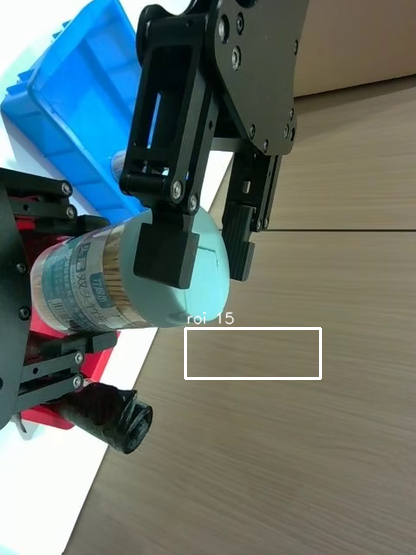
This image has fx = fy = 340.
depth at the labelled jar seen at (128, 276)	11.6 centimetres
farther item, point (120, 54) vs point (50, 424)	point (120, 54)
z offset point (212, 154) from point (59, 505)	27.8 centimetres
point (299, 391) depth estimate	46.0 centimetres
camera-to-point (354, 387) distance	43.7 centimetres
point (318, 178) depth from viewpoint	66.2 centimetres
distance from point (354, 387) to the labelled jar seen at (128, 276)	41.3 centimetres
